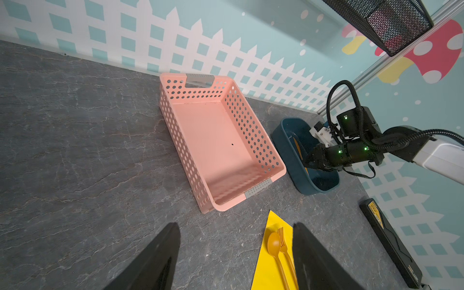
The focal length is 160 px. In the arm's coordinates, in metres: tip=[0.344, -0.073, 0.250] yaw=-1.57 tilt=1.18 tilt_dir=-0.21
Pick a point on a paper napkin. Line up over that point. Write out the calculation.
Paper napkin: at (266, 271)
Going straight down, the gripper lands at: (165, 261)
Error right in the image ≈ 0.199 m
Error up in the image ≈ -0.012 m
Image right, in the arm's axes = (cos(yaw), sin(yaw)) = (cos(-1.57), sin(-1.57)) = (0.001, -1.000)
Image up, in the arm's axes = (-sin(yaw), cos(yaw)) = (1.000, 0.001)
Move = error right × image right + error up × image up = 0.199 × (0.001, -1.000) + (-0.012) × (1.000, 0.001) = (-0.012, -0.199) m
Target = tip + move = (0.344, -0.073) + (-0.012, -0.199) = (0.332, -0.272) m
Length of the move = √((-0.012)² + (-0.199)²) = 0.199 m
Lined up before the move (within 0.02 m)? 0.199 ≥ 0.02, so no
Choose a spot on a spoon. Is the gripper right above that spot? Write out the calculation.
Spoon: at (275, 247)
Going straight down, the gripper lands at: (165, 261)
Error right in the image ≈ 0.220 m
Error up in the image ≈ 0.027 m
Image right, in the arm's axes = (cos(yaw), sin(yaw)) = (cos(-1.57), sin(-1.57)) = (0.001, -1.000)
Image up, in the arm's axes = (-sin(yaw), cos(yaw)) = (1.000, 0.001)
Move = error right × image right + error up × image up = 0.220 × (0.001, -1.000) + 0.027 × (1.000, 0.001) = (0.027, -0.220) m
Target = tip + move = (0.344, -0.073) + (0.027, -0.220) = (0.371, -0.293) m
Length of the move = √(0.027² + (-0.220)²) = 0.222 m
Lined up (within 0.02 m)? 0.222 ≥ 0.02, so no
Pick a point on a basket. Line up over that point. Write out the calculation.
Basket: at (213, 140)
Going straight down, the gripper lands at: (165, 261)
Error right in the image ≈ 0.060 m
Error up in the image ≈ 0.246 m
Image right, in the arm's axes = (cos(yaw), sin(yaw)) = (cos(-1.57), sin(-1.57)) = (0.001, -1.000)
Image up, in the arm's axes = (-sin(yaw), cos(yaw)) = (1.000, 0.001)
Move = error right × image right + error up × image up = 0.060 × (0.001, -1.000) + 0.246 × (1.000, 0.001) = (0.246, -0.060) m
Target = tip + move = (0.344, -0.073) + (0.246, -0.060) = (0.590, -0.133) m
Length of the move = √(0.246² + (-0.060)²) = 0.253 m
Lined up before the move (within 0.02 m)? 0.253 ≥ 0.02, so no
